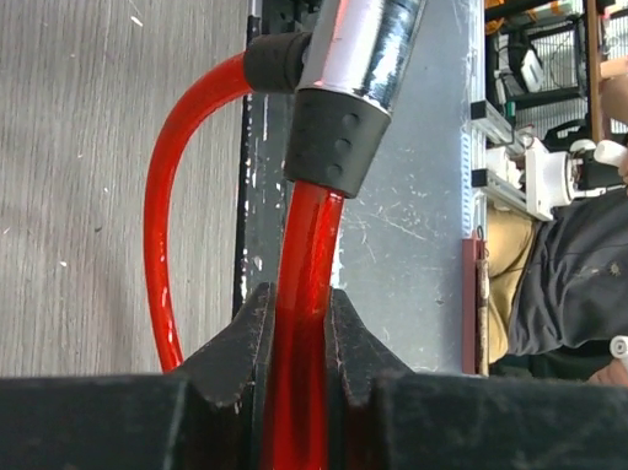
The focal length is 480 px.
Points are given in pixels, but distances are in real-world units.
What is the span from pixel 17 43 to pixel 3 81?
0.075ft

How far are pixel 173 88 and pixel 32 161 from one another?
11.0 cm

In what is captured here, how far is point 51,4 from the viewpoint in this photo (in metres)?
0.258

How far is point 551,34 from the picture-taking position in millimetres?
3545

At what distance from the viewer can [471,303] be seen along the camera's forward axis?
2.325ft

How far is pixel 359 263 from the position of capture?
494 millimetres

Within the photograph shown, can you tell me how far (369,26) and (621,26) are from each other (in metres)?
3.788

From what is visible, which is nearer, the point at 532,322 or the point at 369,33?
the point at 369,33

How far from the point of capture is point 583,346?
1.160m

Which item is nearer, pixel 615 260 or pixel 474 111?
pixel 474 111

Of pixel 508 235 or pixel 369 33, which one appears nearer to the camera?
pixel 369 33

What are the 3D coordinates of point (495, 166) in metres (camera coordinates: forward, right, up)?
(0.891, 0.333, 0.126)

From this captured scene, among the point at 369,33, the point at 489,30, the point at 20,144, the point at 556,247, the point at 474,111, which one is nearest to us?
the point at 369,33

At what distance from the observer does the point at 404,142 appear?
1.947ft

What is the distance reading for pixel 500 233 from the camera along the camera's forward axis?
3.209 feet

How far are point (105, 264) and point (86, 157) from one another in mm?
62

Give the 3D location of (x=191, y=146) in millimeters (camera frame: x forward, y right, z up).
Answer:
(331, -85, 61)

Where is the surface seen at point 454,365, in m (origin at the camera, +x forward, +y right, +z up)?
(0.683, 0.198, -0.185)

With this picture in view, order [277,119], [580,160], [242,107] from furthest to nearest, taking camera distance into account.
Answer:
[580,160]
[277,119]
[242,107]

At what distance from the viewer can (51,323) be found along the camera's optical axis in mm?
249

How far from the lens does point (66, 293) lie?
10.12 inches

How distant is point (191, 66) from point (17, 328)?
202mm

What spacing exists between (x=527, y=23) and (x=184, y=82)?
3.833m
